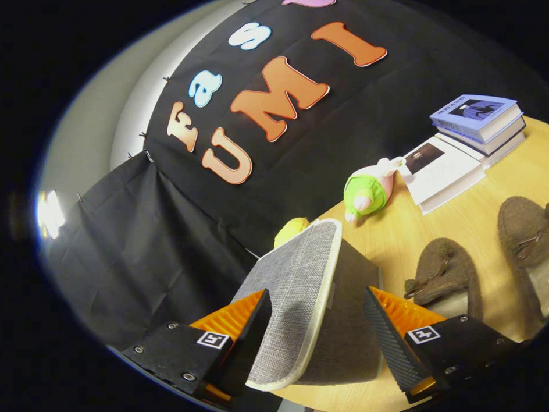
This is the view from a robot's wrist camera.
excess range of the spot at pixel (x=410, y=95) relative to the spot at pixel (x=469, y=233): 10.7 inches
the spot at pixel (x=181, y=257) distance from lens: 40.2 inches
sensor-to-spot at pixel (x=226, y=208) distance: 45.2 inches
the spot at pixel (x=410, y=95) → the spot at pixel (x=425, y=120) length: 5.0 inches
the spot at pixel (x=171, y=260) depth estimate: 38.8 inches
